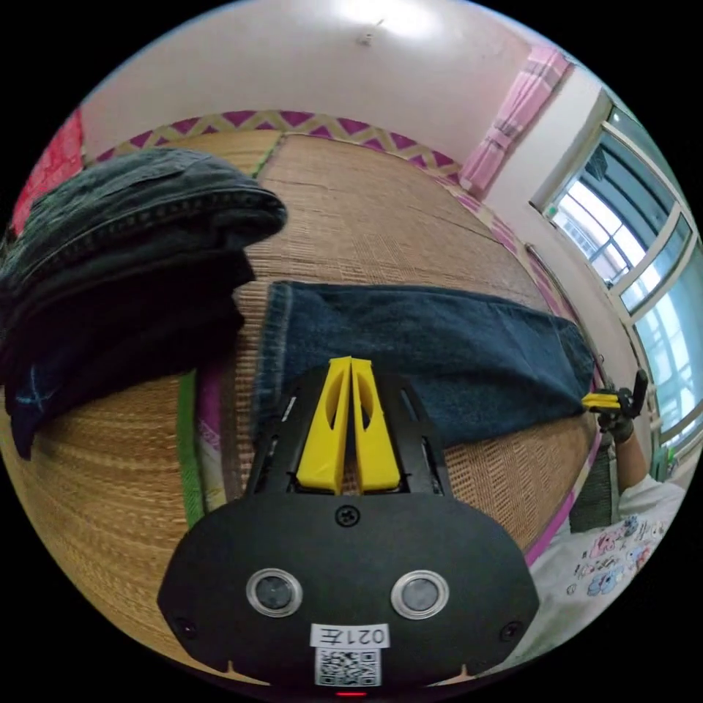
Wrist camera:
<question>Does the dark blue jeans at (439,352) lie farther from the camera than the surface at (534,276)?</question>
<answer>nope</answer>
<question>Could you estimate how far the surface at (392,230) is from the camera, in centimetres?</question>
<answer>41.8 cm</answer>
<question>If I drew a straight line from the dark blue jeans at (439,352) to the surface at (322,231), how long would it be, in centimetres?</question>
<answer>29.2 cm</answer>
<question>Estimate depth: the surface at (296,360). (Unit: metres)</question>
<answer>0.198 m</answer>
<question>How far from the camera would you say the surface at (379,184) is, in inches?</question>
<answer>23.5 in</answer>
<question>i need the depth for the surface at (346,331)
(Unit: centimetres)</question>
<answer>23.7 cm</answer>
